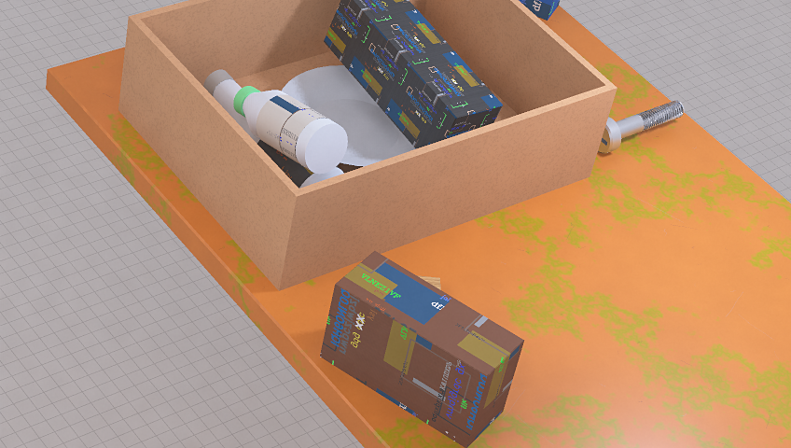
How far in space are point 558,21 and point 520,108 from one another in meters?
0.201

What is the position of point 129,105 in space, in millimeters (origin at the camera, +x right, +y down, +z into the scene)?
(-272, -122, 2080)

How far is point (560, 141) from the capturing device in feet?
6.814

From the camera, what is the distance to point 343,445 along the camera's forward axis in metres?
2.866

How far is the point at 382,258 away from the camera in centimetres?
186.0

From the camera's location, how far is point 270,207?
1.909m

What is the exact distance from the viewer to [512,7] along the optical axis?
216.6 centimetres

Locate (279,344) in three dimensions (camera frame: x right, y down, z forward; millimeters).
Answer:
(-109, 114, 1916)

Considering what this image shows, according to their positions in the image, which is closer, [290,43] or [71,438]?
[290,43]

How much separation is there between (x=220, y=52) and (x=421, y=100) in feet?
0.732

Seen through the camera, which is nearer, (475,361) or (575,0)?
(475,361)

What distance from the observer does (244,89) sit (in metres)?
2.020

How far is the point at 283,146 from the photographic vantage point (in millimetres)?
1955

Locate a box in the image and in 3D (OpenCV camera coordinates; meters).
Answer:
[409,70], at (0.015, -0.157, 2.077)

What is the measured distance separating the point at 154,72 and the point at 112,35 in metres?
1.500

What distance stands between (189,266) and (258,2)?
40.47 inches

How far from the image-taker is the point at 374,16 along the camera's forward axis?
6.930 ft
